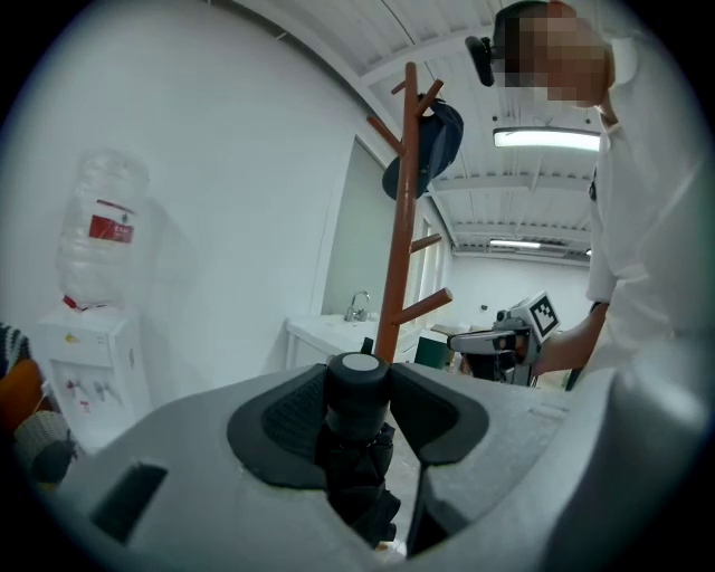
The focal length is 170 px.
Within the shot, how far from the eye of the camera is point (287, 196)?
0.867 meters

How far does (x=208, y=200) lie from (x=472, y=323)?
19.423 ft

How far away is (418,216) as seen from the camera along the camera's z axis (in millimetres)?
2533

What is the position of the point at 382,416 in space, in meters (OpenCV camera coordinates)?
(0.017, 0.093, 0.100)

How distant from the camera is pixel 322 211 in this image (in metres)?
1.067

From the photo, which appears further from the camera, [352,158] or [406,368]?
[352,158]

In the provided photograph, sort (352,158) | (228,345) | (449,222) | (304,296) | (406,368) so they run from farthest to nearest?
(449,222) > (352,158) > (304,296) > (228,345) > (406,368)

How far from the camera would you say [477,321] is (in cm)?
441.2

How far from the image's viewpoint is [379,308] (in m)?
2.069

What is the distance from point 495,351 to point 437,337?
6.472ft

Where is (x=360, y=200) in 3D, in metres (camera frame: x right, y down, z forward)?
(0.022, -0.810, 1.546)

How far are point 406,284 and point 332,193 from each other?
109.8 cm

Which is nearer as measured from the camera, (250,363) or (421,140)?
(421,140)

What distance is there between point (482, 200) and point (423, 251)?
58.84 inches

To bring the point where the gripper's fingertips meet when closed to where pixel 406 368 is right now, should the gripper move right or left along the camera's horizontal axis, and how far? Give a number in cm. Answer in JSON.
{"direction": "right", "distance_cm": 2.2}

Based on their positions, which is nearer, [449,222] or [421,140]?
[421,140]

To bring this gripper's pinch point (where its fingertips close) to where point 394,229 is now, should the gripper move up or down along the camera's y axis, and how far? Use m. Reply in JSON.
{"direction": "up", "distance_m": 0.139}

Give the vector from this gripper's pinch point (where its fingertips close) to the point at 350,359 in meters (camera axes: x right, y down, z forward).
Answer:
(-0.013, -0.004, -0.005)

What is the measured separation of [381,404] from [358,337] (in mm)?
954

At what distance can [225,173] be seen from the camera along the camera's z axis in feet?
1.941

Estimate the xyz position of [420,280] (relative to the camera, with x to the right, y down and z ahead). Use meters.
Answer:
(1.246, -0.052, 3.244)

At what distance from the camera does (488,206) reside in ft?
8.542

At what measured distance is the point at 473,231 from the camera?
3.483 m

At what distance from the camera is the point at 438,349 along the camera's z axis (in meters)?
1.724

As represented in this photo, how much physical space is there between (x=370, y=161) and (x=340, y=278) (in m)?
1.356

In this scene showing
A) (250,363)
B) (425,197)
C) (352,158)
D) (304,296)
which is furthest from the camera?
(425,197)

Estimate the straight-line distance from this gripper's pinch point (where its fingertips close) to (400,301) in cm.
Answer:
15.3
